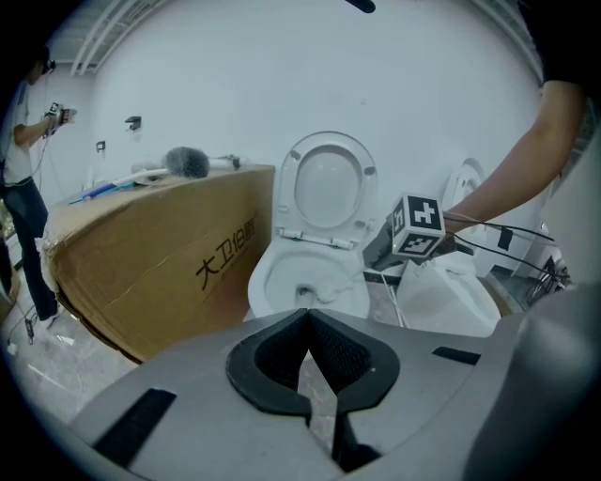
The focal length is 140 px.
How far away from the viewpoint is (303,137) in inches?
17.27

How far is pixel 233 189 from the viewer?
15.47 inches

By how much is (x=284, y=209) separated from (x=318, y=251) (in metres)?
0.219

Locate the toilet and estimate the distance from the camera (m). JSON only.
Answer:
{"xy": [310, 273], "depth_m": 0.621}

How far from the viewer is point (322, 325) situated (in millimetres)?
86

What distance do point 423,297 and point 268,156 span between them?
3.724 feet

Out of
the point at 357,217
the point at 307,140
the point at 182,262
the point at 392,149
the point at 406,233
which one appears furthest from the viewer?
the point at 392,149

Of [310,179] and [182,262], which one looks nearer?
[182,262]

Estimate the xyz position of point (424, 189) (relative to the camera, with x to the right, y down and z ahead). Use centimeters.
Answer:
(70.4, -29.1, 65.1)

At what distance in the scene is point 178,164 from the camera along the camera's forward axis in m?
0.229

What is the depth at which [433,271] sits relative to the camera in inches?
22.25

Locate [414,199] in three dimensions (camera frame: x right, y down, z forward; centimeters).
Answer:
(16.7, -6.0, 17.8)

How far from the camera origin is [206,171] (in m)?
0.290

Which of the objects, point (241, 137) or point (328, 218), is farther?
point (241, 137)

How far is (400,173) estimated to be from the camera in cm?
64.1

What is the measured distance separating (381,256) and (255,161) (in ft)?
2.542

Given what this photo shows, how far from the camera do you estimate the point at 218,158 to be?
0.552 m

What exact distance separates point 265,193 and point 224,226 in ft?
1.061
